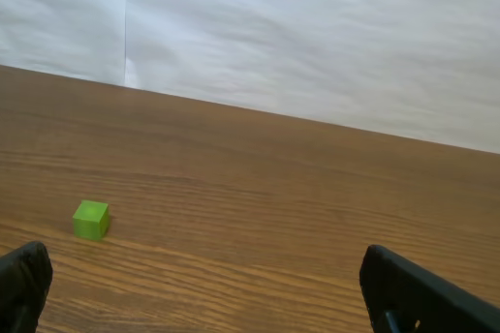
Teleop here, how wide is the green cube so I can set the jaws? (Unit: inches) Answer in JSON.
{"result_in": 1.3}
